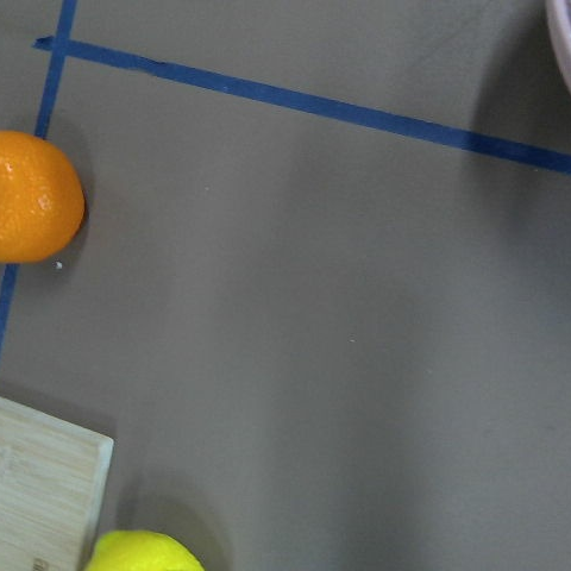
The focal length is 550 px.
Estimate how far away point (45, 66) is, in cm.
34.6
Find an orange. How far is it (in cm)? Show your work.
Location: (12, 199)
Edges: (11, 131), (11, 262)
Size in pixels = 262 − 131 = 131 px
Real size ≈ 7.4 cm
Distance = focal length × real size ÷ size in pixels = 550 × 7.4 ÷ 131 = 31.1 cm
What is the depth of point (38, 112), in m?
0.348
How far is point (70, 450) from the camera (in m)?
0.350
